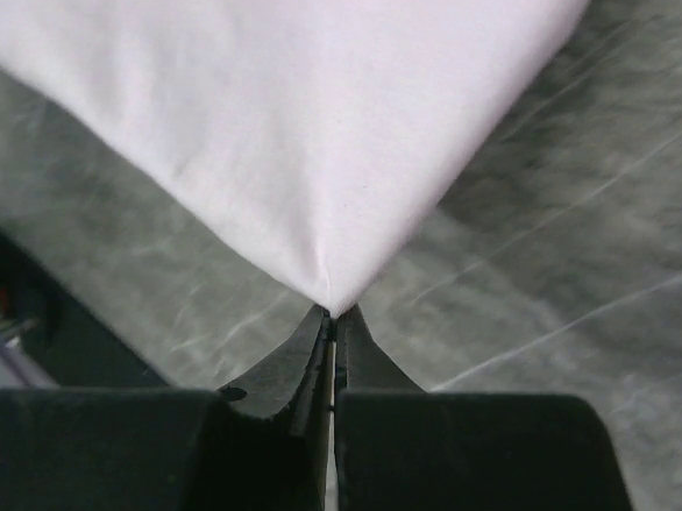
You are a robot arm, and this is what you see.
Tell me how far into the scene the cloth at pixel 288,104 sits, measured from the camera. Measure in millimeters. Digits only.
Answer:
147
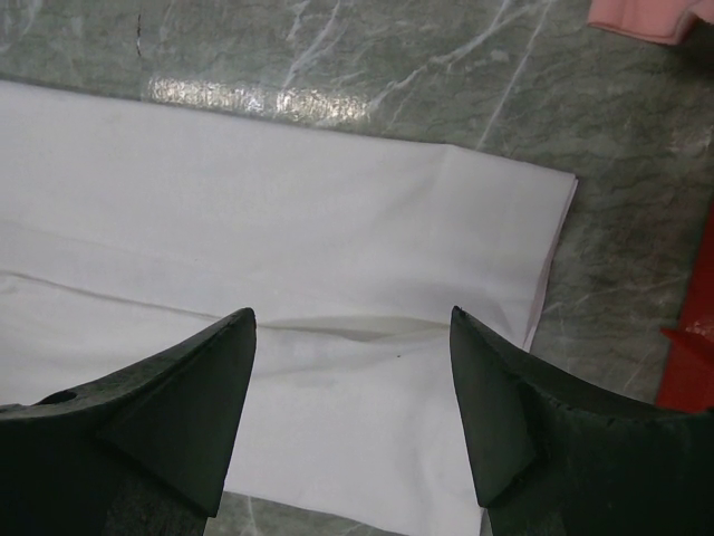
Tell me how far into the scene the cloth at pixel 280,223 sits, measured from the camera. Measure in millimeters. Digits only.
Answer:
255
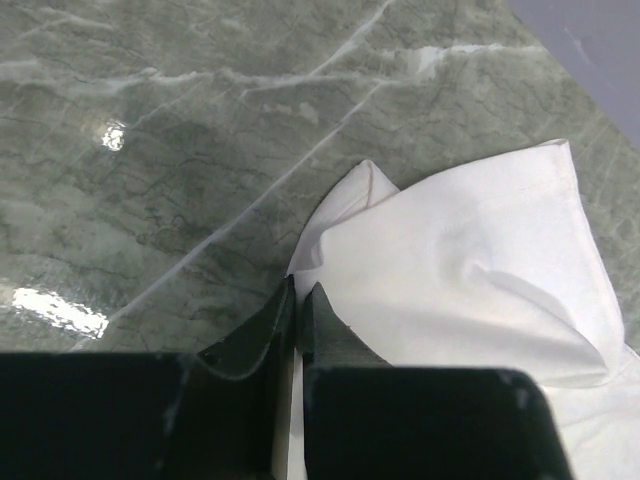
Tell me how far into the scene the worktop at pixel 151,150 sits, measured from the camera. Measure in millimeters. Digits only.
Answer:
132
